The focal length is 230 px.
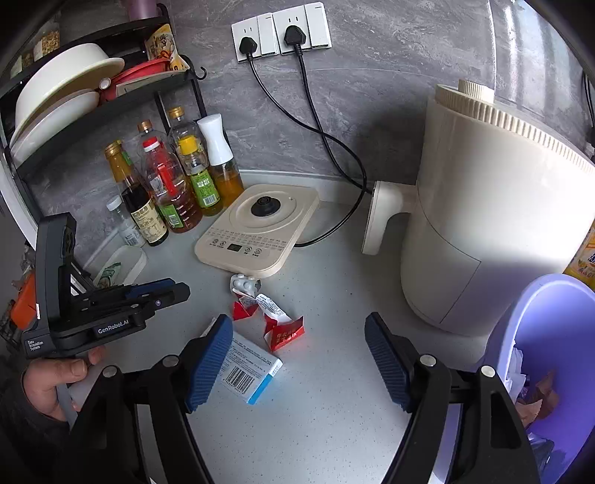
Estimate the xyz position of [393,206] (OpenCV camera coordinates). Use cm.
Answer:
(11.2, -5.7, 24.6)

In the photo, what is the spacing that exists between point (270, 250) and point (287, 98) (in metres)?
0.275

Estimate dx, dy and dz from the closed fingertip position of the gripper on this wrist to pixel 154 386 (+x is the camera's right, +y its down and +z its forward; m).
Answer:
(-0.045, 0.004, -0.077)

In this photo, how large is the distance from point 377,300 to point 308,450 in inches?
8.27

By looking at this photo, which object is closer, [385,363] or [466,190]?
[385,363]

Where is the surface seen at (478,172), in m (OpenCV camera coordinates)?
(0.127, -0.058, 0.115)

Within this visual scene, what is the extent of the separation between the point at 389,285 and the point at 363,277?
0.132 feet

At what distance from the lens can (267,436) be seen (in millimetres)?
192

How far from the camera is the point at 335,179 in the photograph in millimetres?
426

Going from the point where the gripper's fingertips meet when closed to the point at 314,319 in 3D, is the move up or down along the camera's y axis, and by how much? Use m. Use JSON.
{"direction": "down", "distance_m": 0.047}

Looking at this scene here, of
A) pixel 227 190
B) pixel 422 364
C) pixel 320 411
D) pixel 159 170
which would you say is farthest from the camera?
pixel 227 190

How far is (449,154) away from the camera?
0.448 ft

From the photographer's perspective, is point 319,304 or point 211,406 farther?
point 319,304

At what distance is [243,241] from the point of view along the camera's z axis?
372mm

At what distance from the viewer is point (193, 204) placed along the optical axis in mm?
454

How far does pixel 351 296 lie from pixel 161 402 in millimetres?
282

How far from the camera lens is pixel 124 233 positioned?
1.367 feet

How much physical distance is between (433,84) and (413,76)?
32mm

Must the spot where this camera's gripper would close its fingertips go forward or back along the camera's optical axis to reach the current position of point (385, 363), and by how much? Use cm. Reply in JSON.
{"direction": "back", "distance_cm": 4.7}

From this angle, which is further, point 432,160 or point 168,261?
point 168,261

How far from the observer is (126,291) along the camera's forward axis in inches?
7.68

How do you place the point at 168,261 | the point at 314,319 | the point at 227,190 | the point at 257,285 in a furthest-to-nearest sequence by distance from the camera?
1. the point at 227,190
2. the point at 168,261
3. the point at 257,285
4. the point at 314,319

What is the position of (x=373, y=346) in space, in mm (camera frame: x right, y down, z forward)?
(36, 43, 97)

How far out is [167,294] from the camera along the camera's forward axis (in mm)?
185

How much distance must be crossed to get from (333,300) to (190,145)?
1.259ft

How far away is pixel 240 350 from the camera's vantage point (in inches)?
9.78

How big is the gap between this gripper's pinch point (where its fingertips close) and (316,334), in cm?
16.0
